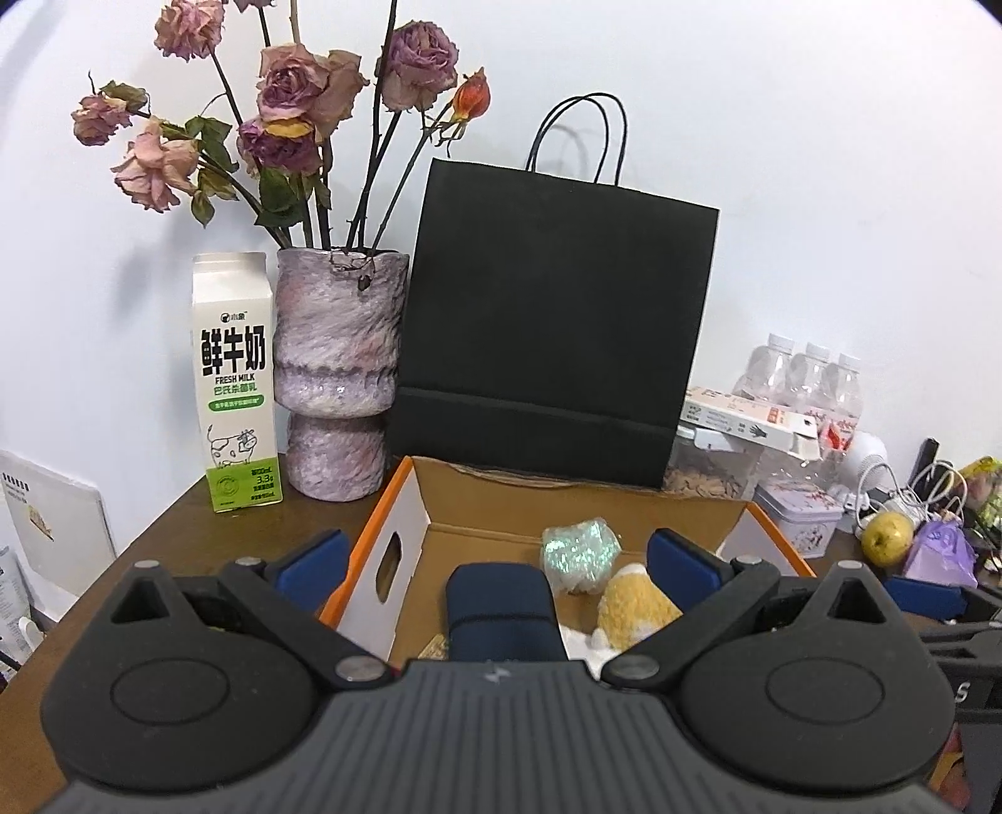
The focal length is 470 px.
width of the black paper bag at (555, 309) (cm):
25.2
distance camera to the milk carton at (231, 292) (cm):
33.7
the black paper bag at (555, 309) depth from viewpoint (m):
0.383
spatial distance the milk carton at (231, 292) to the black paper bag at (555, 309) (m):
0.276
